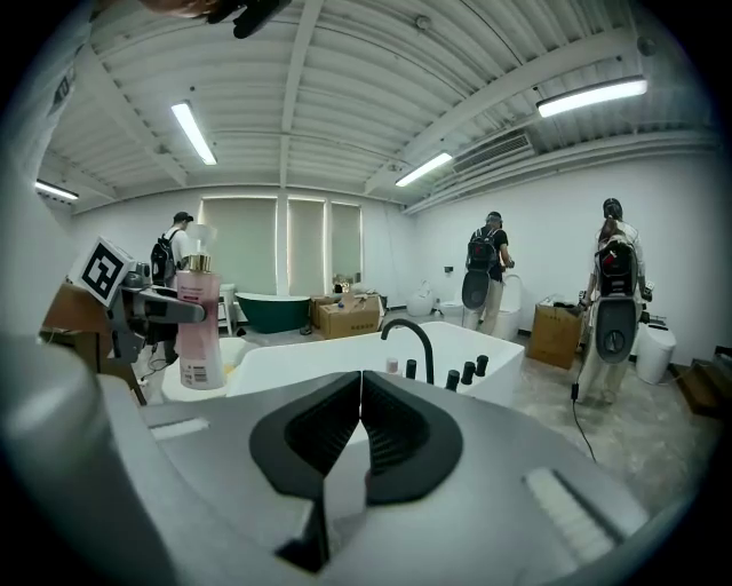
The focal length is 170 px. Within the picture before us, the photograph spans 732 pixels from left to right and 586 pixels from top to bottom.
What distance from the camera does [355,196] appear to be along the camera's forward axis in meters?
3.364

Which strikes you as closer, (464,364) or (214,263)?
(464,364)

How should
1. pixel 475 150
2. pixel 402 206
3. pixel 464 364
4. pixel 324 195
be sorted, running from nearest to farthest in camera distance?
pixel 464 364 < pixel 475 150 < pixel 324 195 < pixel 402 206

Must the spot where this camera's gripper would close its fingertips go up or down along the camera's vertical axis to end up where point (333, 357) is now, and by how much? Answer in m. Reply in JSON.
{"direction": "down", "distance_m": 0.302}

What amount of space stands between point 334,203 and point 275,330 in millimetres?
2620

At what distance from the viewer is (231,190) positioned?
2.427 m

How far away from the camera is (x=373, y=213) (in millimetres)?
3554

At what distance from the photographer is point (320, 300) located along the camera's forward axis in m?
2.643

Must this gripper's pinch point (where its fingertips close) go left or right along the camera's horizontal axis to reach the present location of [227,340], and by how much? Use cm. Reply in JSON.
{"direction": "left", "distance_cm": 131.7}

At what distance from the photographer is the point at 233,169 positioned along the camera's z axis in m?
2.060

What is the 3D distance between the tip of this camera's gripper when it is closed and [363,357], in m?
0.793

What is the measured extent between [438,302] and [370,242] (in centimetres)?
193.4

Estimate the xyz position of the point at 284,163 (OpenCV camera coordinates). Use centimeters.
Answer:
(-113.5, -174.5, 199.8)

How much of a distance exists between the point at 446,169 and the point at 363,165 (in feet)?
4.625

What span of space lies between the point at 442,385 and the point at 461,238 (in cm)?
307.3

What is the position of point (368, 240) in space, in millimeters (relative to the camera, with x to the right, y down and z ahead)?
(84, -971, 3567)

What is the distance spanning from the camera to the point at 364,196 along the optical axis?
3.245m

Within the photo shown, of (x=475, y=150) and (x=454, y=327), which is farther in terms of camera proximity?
(x=475, y=150)

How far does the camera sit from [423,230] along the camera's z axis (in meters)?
3.742

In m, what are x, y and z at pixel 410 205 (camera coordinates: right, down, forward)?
(1.016, -1.836, 3.616)

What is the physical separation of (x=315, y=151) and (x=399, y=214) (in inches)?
91.83

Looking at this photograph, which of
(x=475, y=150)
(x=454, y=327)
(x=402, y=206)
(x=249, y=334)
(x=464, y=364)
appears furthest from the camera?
(x=402, y=206)

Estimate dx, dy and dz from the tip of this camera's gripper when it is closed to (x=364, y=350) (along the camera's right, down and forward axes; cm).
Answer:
(0.4, 29.8, 81.0)

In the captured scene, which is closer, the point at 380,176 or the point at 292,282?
the point at 380,176

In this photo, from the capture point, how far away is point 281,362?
74.6 cm

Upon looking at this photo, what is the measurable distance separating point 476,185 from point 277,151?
9.885 feet

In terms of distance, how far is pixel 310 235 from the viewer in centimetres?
319.1
